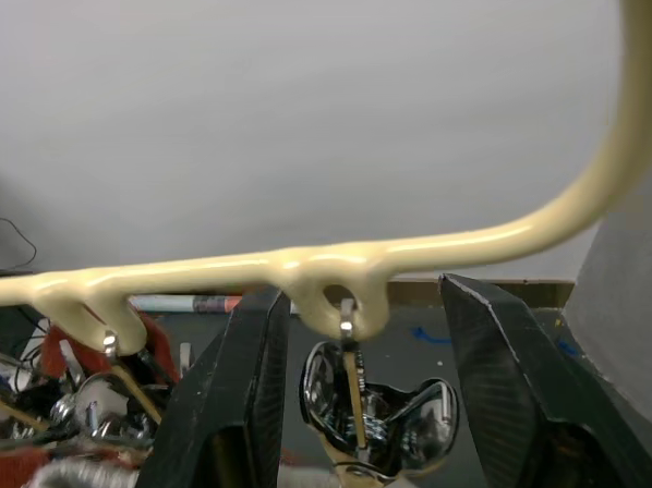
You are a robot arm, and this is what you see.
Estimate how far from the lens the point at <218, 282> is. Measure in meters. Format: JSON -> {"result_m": 0.102}
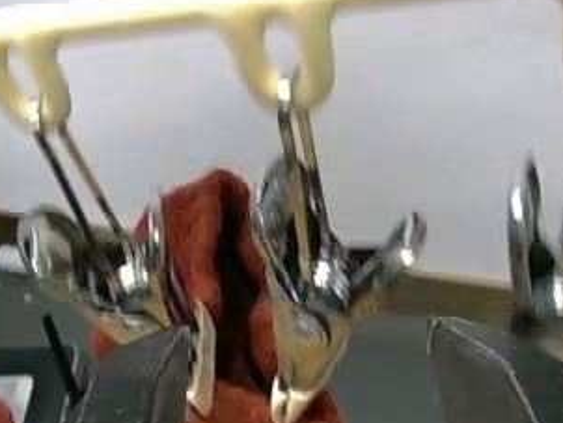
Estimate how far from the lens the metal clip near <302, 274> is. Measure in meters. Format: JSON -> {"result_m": 0.125}
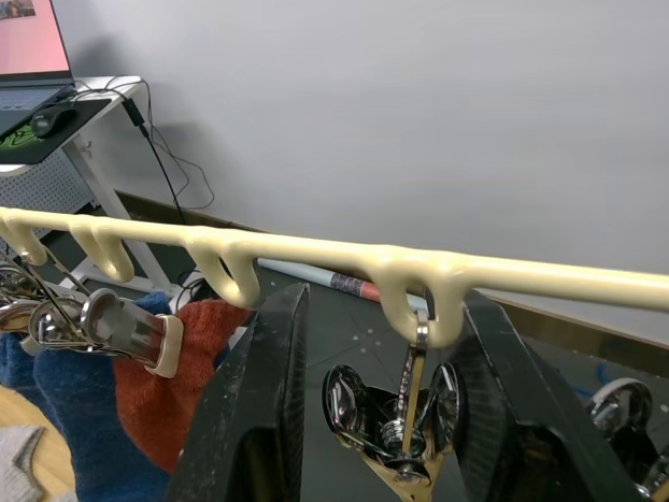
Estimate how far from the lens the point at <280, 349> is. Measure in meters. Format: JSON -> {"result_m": 0.070}
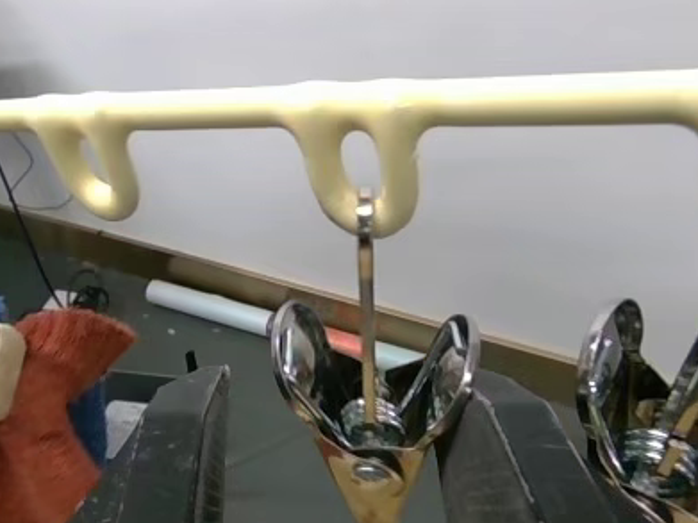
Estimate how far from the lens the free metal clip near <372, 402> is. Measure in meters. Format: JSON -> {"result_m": 0.097}
